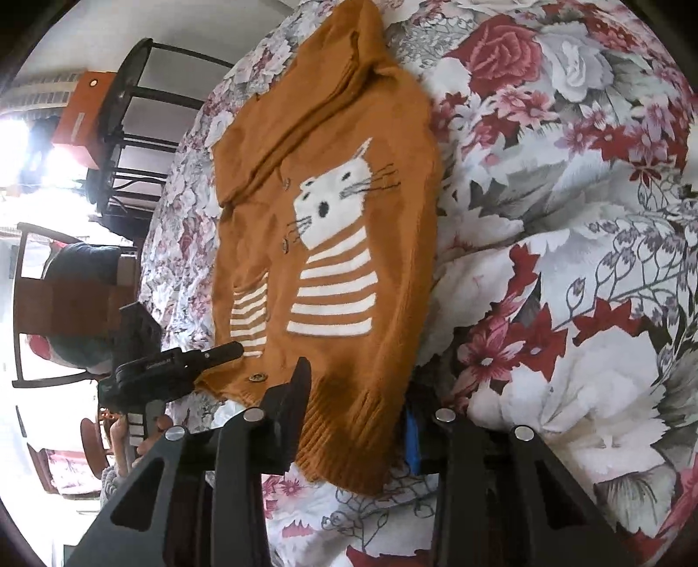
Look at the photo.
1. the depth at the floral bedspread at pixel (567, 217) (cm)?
Depth: 7.9 cm.
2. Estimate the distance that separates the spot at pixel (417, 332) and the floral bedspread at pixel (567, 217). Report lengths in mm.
Looks like 79 mm.
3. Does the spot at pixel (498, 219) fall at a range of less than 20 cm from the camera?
Yes
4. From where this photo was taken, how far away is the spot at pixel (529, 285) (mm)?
Around 83 mm.
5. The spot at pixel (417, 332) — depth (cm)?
Looks like 9.6 cm.
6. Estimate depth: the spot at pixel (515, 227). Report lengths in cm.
9.5 cm or so.
